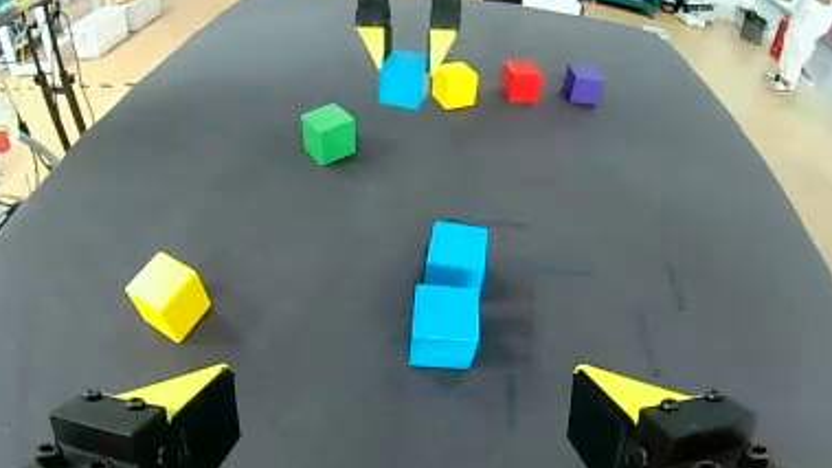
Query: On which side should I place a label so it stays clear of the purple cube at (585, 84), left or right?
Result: left
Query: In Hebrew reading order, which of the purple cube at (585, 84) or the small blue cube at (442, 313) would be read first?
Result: the purple cube
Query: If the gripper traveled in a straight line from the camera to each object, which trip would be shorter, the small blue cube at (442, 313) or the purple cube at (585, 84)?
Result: the small blue cube
